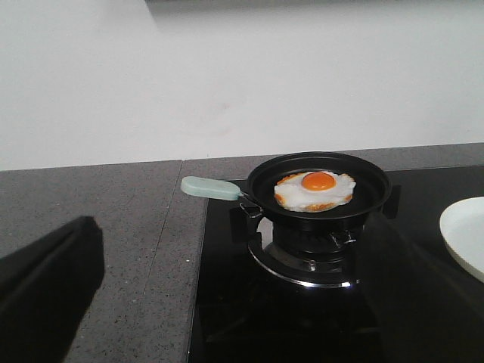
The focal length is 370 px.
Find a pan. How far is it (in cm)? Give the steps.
Pixel: (372, 190)
Opposite edges: (182, 191), (390, 191)
Size in pixels = 390 - 182 = 208 px
Actual size ≈ 23.0 cm
Depth = focal length × actual size / size in pixels = 370 × 23.0 / 208 = 40.9 cm
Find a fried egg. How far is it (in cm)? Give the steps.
Pixel: (311, 192)
Opposite edges: (274, 191), (352, 191)
Size in pixels = 352 - 274 = 78 px
Actual size ≈ 9.2 cm
Depth = focal length × actual size / size in pixels = 370 × 9.2 / 78 = 43.6 cm
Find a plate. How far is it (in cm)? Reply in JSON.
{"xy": [461, 222], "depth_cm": 47.4}
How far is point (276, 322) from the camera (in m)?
0.37
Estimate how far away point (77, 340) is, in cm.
36.8
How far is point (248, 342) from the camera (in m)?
0.35
